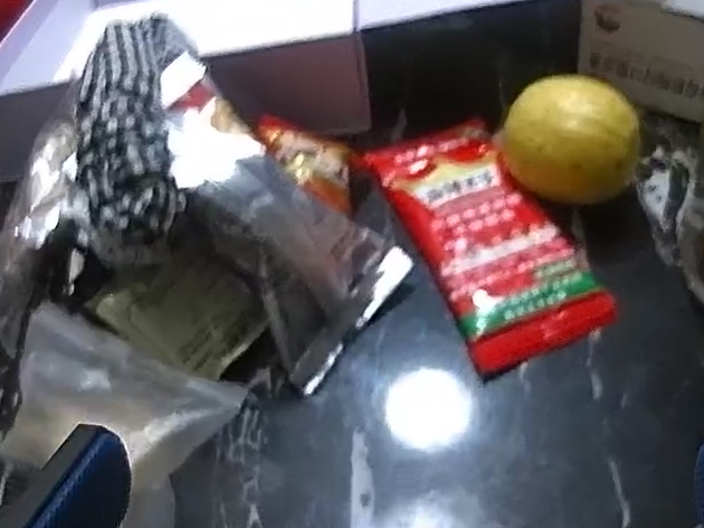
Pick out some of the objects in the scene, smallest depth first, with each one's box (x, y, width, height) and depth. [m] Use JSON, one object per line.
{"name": "black white checkered cloth", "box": [75, 16, 119, 250], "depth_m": 0.198}
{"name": "red snack packet", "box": [364, 122, 253, 253], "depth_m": 0.259}
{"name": "yellow lemon", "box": [500, 75, 139, 130], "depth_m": 0.267}
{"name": "red snack packet", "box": [255, 116, 98, 100], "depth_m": 0.284}

